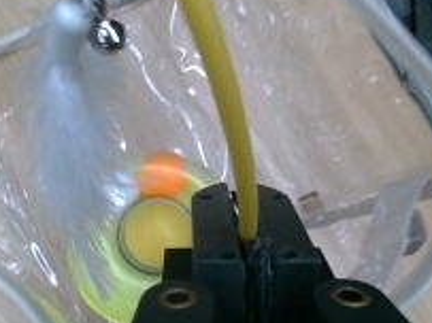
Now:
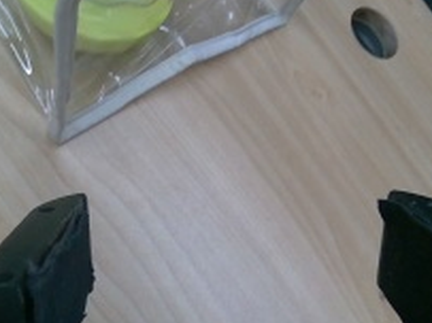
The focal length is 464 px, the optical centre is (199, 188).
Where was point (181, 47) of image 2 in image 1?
hidden
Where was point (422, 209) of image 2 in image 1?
on the gripper
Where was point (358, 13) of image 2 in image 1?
hidden
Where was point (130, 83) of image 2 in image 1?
hidden
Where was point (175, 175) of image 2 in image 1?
out of view
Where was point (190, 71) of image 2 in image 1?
hidden
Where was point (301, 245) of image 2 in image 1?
out of view
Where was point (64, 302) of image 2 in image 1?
on the gripper
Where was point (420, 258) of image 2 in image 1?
on the gripper
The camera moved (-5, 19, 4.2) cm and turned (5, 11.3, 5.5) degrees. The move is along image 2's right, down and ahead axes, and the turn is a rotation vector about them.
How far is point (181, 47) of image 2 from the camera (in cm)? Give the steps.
Match in image 1: hidden, so can't triangulate
Estimated depth: about 29.8 cm
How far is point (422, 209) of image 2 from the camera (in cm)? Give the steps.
Match in image 1: it moves with the camera, so can't triangulate
Estimated depth: about 8.9 cm
